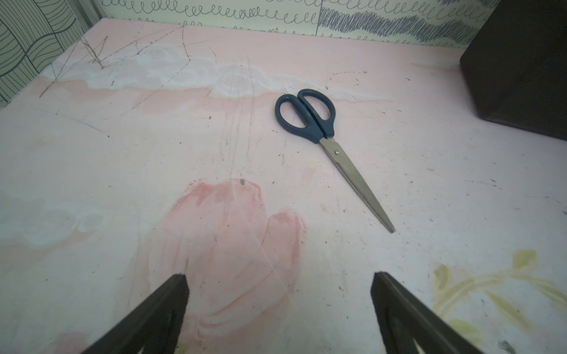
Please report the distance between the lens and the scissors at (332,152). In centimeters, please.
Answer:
19.7cm
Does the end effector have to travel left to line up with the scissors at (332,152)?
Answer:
nope
